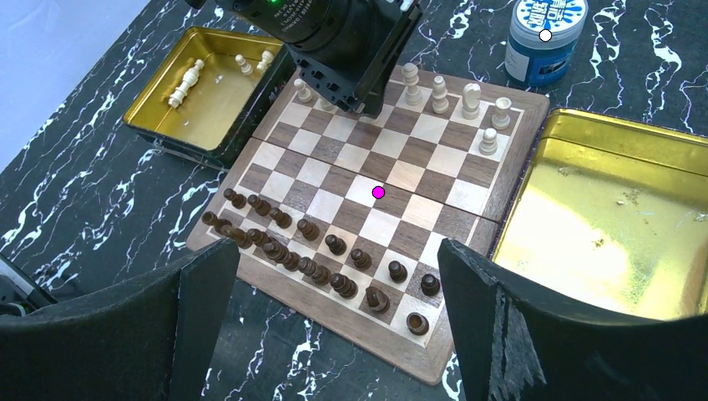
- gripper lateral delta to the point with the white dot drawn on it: 186 mm to the right
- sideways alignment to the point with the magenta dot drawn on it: 32 mm to the right
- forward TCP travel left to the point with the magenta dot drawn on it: 153 mm
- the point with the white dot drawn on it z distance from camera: 328 mm
